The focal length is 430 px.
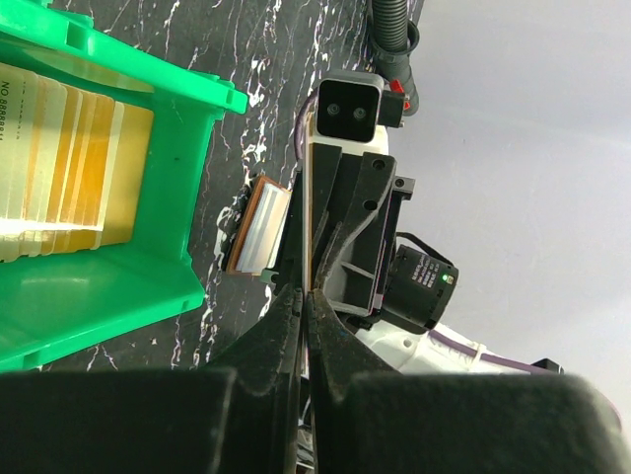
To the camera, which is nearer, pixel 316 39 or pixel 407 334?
pixel 407 334

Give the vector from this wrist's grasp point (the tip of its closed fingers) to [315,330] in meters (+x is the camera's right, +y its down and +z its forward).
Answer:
(0.004, 0.002, -0.051)

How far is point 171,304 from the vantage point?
220mm

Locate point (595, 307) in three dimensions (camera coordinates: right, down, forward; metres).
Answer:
(0.508, 0.128, 0.773)

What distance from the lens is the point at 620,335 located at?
29.90 inches

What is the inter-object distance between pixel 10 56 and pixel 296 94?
31.3cm

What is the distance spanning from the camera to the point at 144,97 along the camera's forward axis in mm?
251

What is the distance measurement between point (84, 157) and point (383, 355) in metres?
0.292

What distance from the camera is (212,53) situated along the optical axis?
31.0 cm

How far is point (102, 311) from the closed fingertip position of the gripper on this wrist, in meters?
0.101

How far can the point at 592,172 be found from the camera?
30.22 inches

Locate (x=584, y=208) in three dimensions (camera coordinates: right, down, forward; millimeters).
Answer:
(488, -51, 775)

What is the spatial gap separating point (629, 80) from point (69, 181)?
0.888 metres

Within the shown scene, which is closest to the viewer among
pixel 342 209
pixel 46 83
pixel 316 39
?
pixel 46 83

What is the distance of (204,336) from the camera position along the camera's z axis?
16.84 inches

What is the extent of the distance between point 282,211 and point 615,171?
25.08 inches

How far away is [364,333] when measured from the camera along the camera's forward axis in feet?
1.279

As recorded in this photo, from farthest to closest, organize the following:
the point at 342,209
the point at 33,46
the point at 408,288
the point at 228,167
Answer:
the point at 228,167
the point at 408,288
the point at 342,209
the point at 33,46

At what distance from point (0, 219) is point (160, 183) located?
0.096 metres

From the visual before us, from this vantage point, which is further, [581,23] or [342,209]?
[581,23]

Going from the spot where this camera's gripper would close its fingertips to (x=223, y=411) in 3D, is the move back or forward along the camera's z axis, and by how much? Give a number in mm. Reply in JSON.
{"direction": "back", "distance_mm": 117}

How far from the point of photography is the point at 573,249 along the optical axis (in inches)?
30.83

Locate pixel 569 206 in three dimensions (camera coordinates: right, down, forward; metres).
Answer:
(0.465, -0.055, 0.782)

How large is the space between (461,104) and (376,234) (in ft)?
2.229

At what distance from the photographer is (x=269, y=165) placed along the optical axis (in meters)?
0.447

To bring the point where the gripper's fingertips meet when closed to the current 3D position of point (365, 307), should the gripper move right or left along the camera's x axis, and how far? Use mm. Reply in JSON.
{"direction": "right", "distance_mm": 34}

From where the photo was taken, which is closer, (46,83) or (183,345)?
(46,83)
